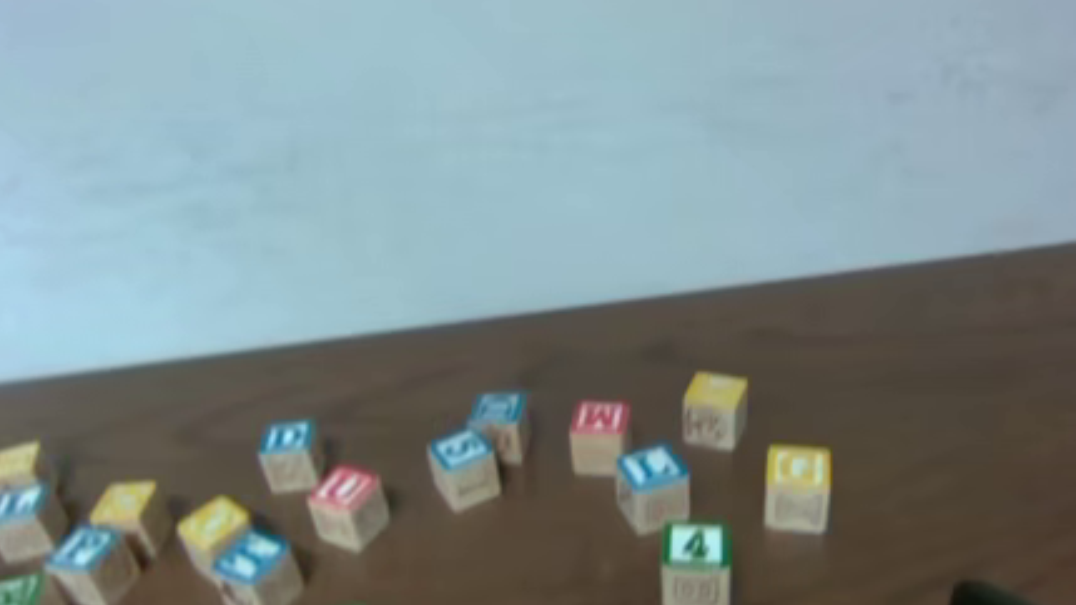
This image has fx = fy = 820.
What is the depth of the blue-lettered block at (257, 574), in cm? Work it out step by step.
Actual span ≈ 4.0 cm
Opposite edges: (230, 547), (286, 604)
Span in the image = √((286 − 230)² + (604 − 547)²) = 80 px
Depth = focal length × actual span ÷ span in the image = 820 × 4.0 ÷ 80 = 41.0 cm
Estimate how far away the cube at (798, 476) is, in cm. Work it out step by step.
Actual span ≈ 4.2 cm
Opposite edges: (794, 530), (801, 447)
Span in the image = √((801 − 794)² + (530 − 447)²) = 83 px
Depth = focal length × actual span ÷ span in the image = 820 × 4.2 ÷ 83 = 41.5 cm
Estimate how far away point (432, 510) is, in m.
0.464
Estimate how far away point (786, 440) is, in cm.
47.5
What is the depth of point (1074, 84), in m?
0.563
